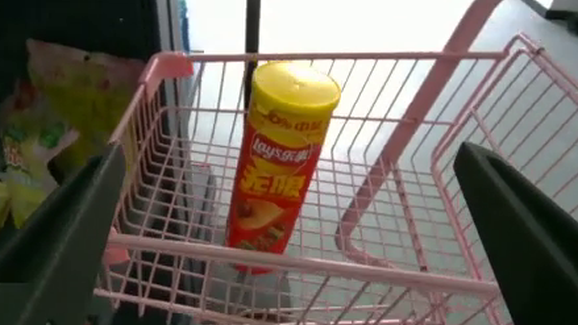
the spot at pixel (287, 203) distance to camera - 15 inches.
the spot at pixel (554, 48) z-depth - 103 inches.
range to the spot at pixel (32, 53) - 22 inches.
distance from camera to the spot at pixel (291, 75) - 13 inches.
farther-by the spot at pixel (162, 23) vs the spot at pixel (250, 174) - 8 inches.
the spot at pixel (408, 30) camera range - 100 inches.
